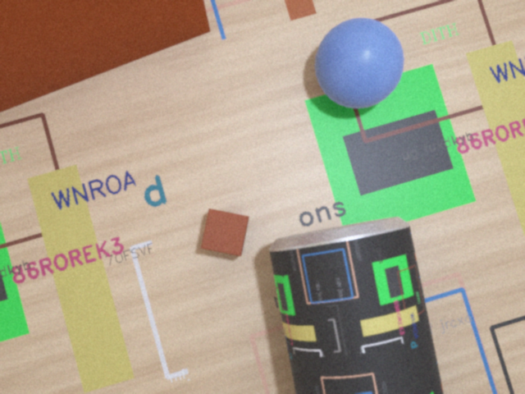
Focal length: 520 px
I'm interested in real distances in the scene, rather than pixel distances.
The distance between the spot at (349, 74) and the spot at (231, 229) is 93 millimeters.
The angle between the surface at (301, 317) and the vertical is 39°.
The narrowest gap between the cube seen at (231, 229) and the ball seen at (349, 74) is 72 millimeters.
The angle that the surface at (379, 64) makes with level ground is 23°.
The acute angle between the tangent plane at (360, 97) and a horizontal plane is 65°.
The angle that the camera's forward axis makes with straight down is 4°.
